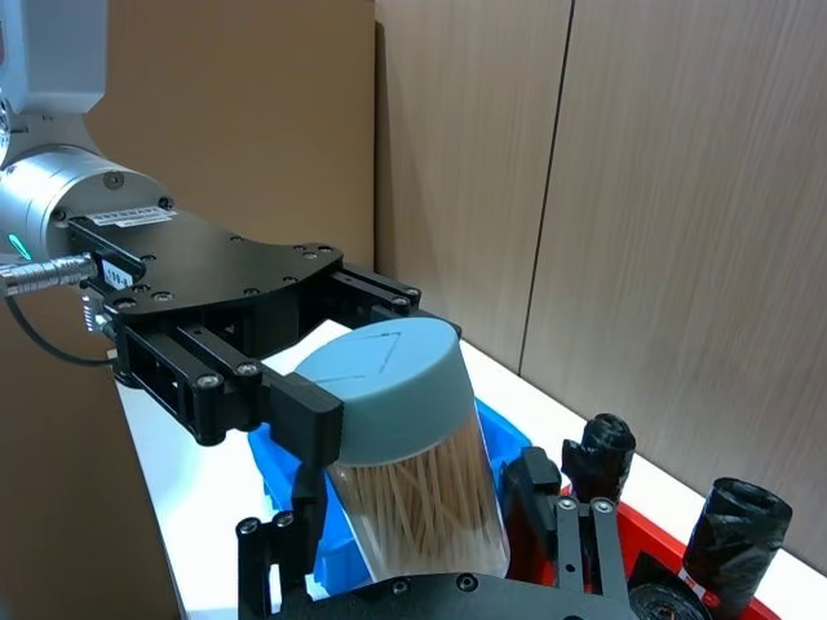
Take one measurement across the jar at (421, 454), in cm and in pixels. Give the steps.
True size ≈ 4.7 cm
Edges: (332, 479), (482, 437)
Apparent size = √((482 - 332)² + (479 - 437)²) = 156 px
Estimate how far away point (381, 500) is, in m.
0.139
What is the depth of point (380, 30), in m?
0.814
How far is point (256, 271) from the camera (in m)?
0.174
